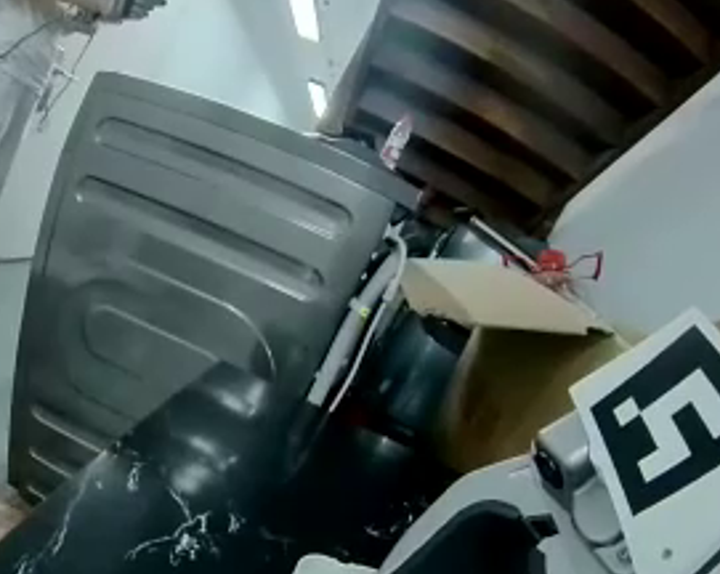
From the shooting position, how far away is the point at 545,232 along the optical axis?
256.4 cm

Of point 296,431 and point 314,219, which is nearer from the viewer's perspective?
point 296,431

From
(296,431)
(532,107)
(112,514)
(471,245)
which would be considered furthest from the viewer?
(532,107)

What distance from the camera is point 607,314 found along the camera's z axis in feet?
5.131

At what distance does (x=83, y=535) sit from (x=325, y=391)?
1.520 ft

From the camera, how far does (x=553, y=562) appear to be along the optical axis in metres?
0.130

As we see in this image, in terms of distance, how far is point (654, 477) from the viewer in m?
0.103

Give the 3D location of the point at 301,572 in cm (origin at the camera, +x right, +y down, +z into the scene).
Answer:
(-2.8, 13.8, 16.1)

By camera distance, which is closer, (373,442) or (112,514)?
(112,514)

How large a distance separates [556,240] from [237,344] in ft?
7.646

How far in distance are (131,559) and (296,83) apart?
17.962ft

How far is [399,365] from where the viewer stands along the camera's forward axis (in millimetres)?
1540

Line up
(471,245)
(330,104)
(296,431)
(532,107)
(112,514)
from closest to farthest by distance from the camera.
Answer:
(112,514) < (296,431) < (471,245) < (532,107) < (330,104)

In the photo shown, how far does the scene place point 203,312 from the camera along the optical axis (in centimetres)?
57.6

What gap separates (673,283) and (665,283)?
0.042 m

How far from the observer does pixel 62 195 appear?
1.836ft

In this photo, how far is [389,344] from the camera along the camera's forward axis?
1590 millimetres

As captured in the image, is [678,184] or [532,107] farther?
[532,107]

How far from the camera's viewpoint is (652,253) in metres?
1.483

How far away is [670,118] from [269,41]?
139.66 inches

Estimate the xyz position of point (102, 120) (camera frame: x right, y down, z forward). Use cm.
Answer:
(-37.8, -27.2, 55.3)

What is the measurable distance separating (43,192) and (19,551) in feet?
8.234

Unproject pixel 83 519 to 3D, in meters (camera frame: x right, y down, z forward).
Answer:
(-0.143, 0.110, 0.153)
